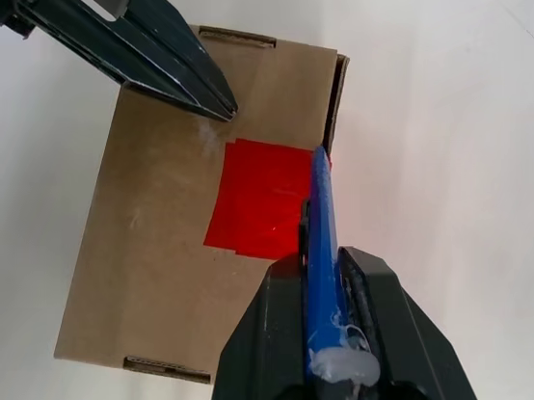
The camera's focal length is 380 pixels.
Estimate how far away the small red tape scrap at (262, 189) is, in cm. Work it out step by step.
Physical size ≈ 4.4 cm
Edges: (248, 255), (272, 145)
Apparent size = √((272 − 248)² + (255 − 145)²) = 113 px
Distance = focal length × physical size ÷ apparent size = 380 × 4.4 ÷ 113 = 14.8 cm
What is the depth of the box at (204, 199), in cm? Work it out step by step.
Physical size ≈ 13.4 cm
Edges: (160, 374), (247, 34)
Apparent size = √((247 − 160)² + (374 − 34)²) = 351 px
Distance = focal length × physical size ÷ apparent size = 380 × 13.4 ÷ 351 = 14.5 cm
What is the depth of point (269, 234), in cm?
14.1
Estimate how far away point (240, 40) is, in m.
0.15
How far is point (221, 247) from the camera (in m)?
0.14
